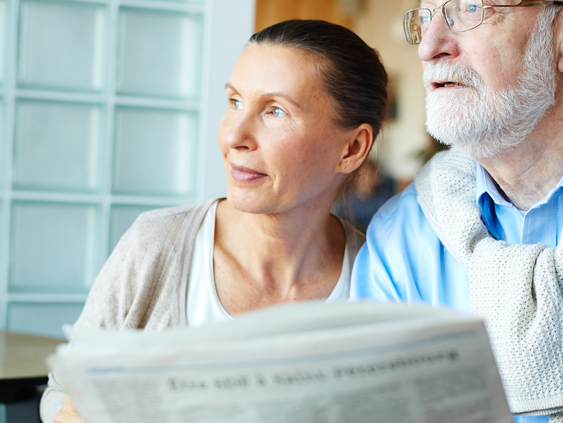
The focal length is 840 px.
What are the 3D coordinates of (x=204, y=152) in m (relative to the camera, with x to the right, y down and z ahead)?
(-0.25, -0.19, 2.72)

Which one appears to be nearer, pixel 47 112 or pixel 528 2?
pixel 528 2

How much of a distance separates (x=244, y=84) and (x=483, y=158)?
47 cm

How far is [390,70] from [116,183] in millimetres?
6723

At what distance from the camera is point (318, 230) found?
1.70 meters

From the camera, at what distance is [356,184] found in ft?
5.91

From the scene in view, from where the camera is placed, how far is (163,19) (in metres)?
2.74

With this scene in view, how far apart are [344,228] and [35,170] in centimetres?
122

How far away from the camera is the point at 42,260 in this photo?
8.66 ft

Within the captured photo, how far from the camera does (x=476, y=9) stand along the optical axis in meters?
1.31

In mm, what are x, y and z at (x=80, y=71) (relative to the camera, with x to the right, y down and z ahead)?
(-625, -434, 2656)

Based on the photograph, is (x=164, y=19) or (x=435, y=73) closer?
(x=435, y=73)

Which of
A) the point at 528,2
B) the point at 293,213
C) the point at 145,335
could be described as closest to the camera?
the point at 145,335

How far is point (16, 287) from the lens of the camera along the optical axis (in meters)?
2.60

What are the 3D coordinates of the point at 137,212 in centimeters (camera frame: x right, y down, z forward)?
(-46, 0, 274)

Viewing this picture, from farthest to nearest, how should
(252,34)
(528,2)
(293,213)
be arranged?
(252,34) → (293,213) → (528,2)

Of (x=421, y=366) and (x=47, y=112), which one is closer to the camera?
(x=421, y=366)

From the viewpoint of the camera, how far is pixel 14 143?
2577 mm

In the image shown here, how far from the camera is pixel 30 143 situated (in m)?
2.60

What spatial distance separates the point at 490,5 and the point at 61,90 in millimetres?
1663

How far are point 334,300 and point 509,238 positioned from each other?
1.01ft

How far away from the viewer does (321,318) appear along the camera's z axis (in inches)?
25.0

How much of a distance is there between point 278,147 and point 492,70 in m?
0.42
